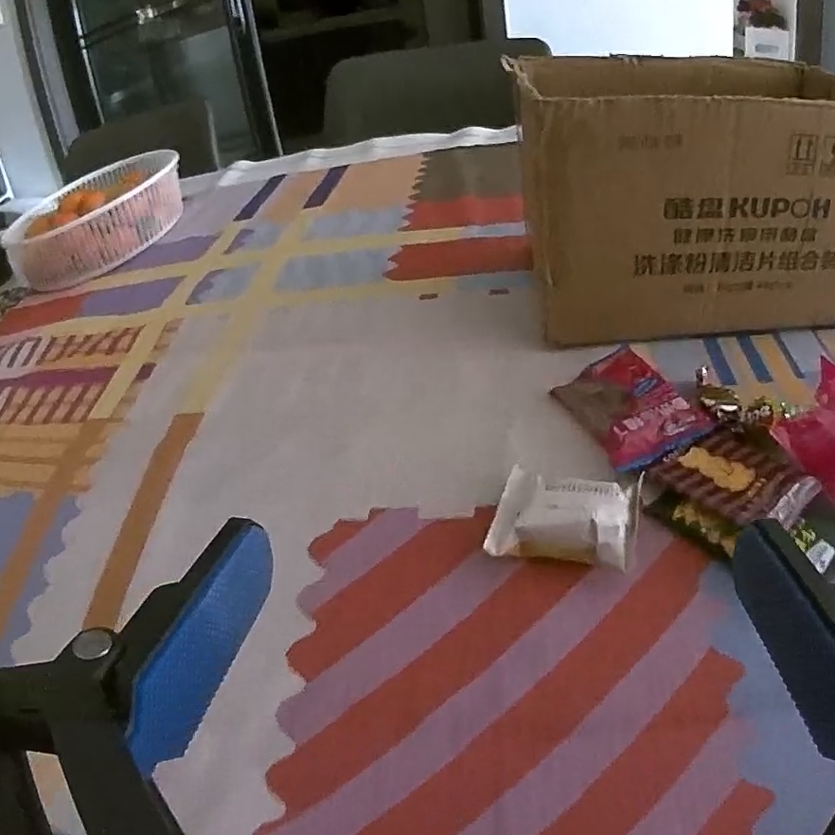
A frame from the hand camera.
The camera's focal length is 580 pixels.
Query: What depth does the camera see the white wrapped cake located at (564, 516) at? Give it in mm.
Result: Its depth is about 226 mm.
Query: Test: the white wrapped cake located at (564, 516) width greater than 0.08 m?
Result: no
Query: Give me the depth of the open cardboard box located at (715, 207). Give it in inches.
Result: I'd say 11.3 in.
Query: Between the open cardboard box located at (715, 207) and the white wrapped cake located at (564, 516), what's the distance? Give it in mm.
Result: 180 mm
